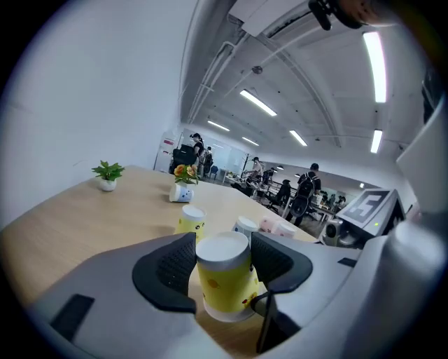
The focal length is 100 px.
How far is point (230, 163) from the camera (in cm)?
559.6
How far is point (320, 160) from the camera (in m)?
3.664
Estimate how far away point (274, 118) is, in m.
3.848
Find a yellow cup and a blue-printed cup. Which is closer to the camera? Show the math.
Yellow cup: at (192, 221), depth ≈ 19.0 cm
Blue-printed cup: at (179, 193), depth ≈ 37.6 cm
Compare the depths: 19.0 < 37.6
Closer: yellow cup
